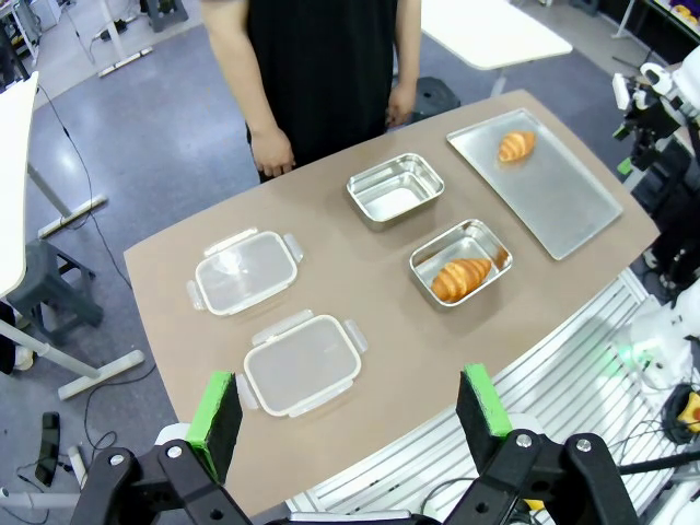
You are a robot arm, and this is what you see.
[request] Is the bread at x=463, y=276 narrow enough for gripper fingers that max out at 17 centimetres? (Y/N)
[reply] Y
[request] The container at x=399, y=186 stays where it is. Does the bread at x=463, y=276 need to move up or down in the image to get there?
[reply] up
